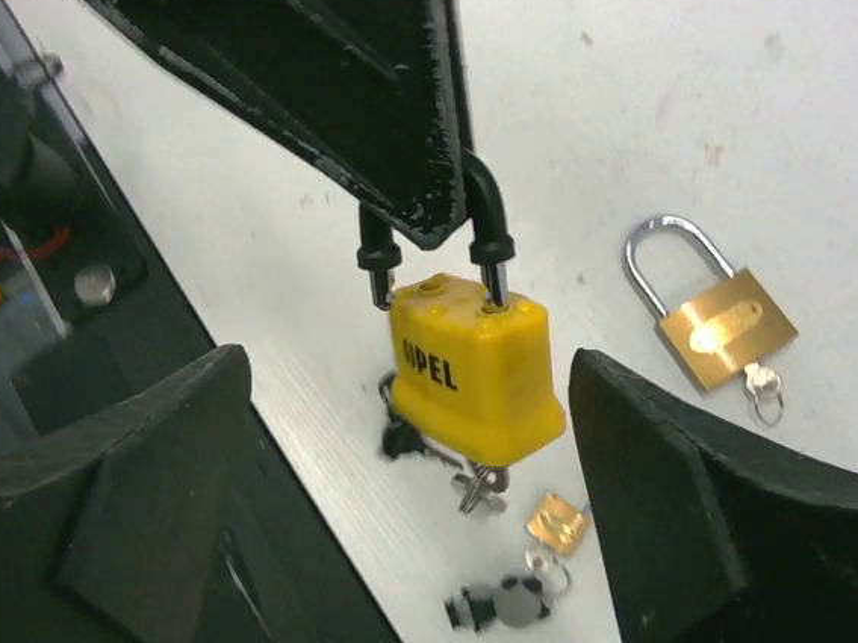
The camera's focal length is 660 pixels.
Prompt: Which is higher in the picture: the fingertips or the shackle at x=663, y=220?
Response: In the picture, the shackle at x=663, y=220 appears higher than the fingertips.

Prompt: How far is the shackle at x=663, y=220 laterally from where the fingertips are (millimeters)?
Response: The TCP must translate sideways to align with the shackle at x=663, y=220, by 163 mm right.

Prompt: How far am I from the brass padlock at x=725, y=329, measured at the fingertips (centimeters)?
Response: Measured at the fingertips, my distance to the brass padlock at x=725, y=329 is 30.4 cm.

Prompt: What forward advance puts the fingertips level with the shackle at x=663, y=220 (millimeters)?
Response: The axial distance from the jaws to the shackle at x=663, y=220 is 225 mm.

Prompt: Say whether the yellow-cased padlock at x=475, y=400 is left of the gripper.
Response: no

